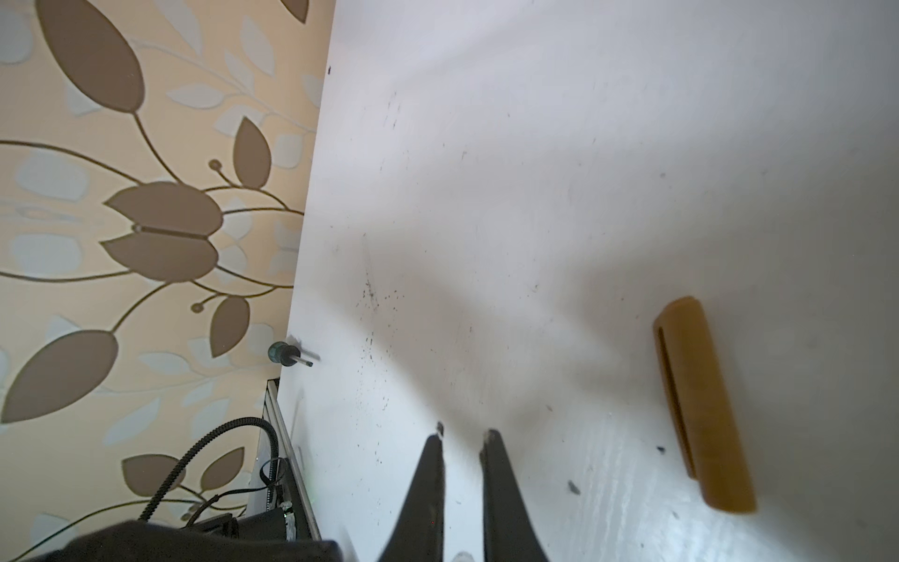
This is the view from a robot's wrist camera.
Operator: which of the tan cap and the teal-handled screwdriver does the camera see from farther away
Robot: the teal-handled screwdriver
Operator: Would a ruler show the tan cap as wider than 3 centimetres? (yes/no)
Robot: no
